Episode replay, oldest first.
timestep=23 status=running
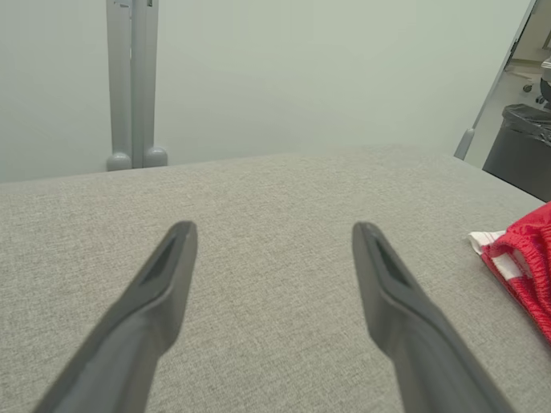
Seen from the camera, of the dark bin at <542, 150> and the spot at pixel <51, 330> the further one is the dark bin at <542, 150>.
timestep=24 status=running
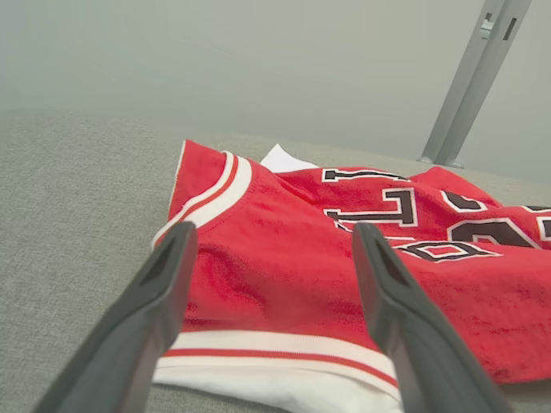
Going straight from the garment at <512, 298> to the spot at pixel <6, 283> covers 27.2 cm.
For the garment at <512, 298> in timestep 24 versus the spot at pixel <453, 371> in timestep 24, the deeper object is the garment at <512, 298> in timestep 24.
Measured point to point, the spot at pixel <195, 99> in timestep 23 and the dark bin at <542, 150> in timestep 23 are 96.7 cm apart.
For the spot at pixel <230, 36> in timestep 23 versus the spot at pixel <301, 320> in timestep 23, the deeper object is the spot at pixel <230, 36> in timestep 23.
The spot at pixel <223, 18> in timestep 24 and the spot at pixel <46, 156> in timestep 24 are 42.0 cm apart.
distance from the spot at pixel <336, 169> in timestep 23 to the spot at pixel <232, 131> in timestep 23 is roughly 36.3 cm
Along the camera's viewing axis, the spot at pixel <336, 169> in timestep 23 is 45.2 cm out.
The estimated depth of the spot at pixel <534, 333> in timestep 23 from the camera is 27.4 cm.
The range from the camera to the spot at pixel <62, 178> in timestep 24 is 30.5 cm.
